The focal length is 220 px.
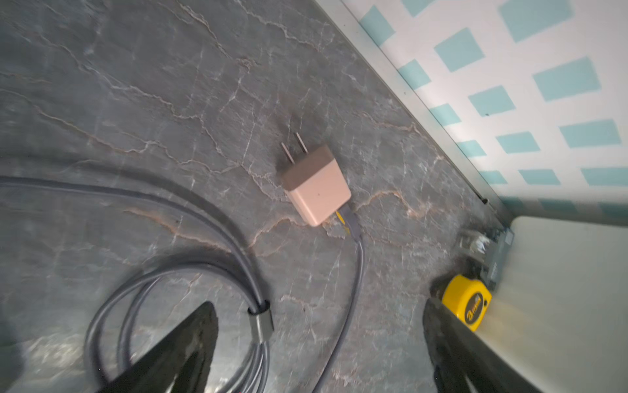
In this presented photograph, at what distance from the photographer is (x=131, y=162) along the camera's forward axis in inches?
5.31

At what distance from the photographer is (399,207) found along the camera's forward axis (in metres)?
0.220

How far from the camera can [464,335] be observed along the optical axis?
0.236ft

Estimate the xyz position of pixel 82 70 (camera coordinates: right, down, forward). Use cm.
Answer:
(-13.3, -6.3, 12.3)

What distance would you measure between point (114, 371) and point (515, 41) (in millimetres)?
345

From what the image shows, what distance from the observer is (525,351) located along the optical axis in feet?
0.730

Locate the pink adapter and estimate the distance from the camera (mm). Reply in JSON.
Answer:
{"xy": [316, 185], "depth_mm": 156}

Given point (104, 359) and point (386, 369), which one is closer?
point (104, 359)

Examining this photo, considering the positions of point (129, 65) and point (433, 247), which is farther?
point (433, 247)

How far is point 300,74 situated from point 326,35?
39mm

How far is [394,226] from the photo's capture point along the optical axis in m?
0.220

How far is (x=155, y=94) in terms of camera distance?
13.7 cm

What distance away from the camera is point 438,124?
26.0 centimetres

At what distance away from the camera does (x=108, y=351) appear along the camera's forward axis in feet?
0.448

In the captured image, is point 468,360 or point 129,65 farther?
point 129,65

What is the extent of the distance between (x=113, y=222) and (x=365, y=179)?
0.184m

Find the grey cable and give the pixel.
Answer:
[360, 269]

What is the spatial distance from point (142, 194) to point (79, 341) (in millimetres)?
89

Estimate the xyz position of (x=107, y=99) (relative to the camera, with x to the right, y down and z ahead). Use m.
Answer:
(-0.123, -0.050, 0.128)
